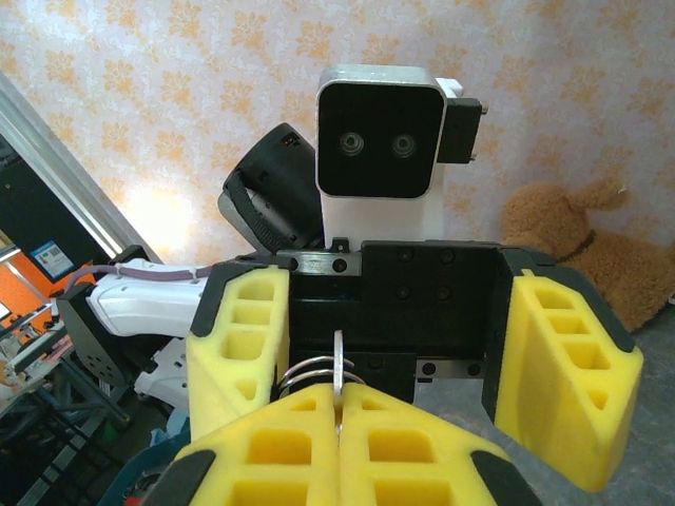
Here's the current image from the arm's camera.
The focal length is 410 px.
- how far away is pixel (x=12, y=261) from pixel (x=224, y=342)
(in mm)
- 3907 mm
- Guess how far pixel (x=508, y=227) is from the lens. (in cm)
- 56.5 cm
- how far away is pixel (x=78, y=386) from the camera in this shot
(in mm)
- 3206 mm
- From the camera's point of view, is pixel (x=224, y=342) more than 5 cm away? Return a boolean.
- true
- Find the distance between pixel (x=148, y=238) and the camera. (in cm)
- 74.0 cm
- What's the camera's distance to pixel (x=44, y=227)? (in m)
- 0.809 m
